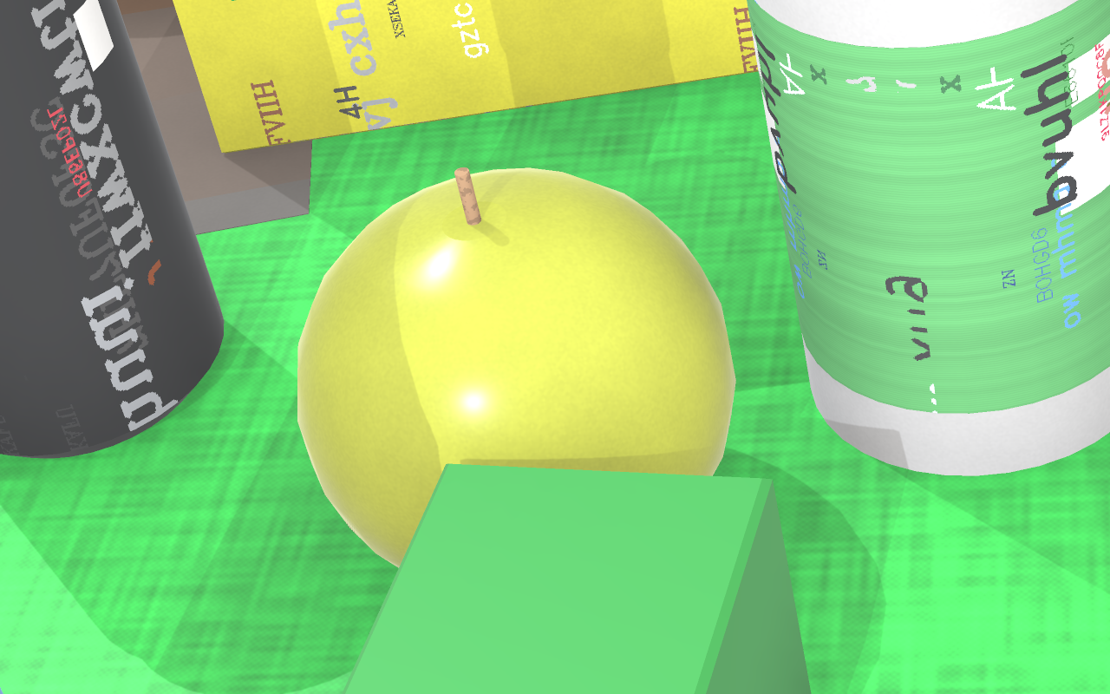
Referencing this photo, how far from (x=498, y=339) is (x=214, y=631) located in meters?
0.093

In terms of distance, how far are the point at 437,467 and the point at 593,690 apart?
67 mm

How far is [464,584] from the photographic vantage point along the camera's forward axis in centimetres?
38.6

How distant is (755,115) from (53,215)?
168mm

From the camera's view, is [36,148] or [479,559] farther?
[36,148]

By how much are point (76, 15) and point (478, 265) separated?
0.330ft

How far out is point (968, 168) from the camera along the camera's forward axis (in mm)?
421

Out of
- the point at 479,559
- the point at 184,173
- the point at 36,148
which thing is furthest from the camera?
the point at 184,173

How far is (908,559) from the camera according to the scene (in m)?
0.450

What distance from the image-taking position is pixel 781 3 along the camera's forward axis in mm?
419

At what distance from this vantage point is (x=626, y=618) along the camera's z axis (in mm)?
373

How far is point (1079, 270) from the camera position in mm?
440

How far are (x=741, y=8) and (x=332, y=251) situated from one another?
0.351ft

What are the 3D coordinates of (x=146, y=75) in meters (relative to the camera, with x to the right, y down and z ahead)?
(-0.102, -0.068, 0.634)

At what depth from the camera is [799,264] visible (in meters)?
0.461

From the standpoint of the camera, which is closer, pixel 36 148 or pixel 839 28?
pixel 839 28

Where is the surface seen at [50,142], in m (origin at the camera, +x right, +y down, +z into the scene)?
(-0.093, -0.038, 0.472)

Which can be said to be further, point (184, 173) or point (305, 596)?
point (184, 173)

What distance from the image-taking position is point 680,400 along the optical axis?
425 millimetres

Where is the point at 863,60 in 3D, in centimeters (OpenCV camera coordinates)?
(5.0, -4.6, 41.3)

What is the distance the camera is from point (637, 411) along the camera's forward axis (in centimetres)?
41.9

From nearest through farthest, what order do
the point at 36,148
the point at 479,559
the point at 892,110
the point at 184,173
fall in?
the point at 479,559
the point at 892,110
the point at 36,148
the point at 184,173

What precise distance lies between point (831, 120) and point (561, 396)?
0.065m
